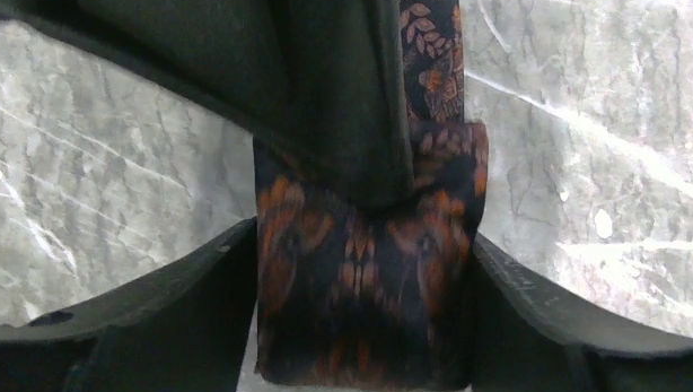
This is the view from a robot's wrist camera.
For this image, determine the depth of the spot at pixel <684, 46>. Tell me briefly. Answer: The spot at pixel <684, 46> lies at roughly 5.9in from the camera.
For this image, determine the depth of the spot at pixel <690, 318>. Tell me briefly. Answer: The spot at pixel <690, 318> lies at roughly 5.9in from the camera.
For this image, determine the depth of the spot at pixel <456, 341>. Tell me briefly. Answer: The spot at pixel <456, 341> lies at roughly 4.7in from the camera.
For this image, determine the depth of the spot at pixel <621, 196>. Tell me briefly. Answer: The spot at pixel <621, 196> lies at roughly 5.9in from the camera.
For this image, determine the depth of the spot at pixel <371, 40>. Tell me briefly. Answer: The spot at pixel <371, 40> lies at roughly 3.6in from the camera.
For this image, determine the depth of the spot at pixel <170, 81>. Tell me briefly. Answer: The spot at pixel <170, 81> lies at roughly 3.6in from the camera.
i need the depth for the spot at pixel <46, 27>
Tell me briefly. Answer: The spot at pixel <46, 27> is at a depth of 3.2in.
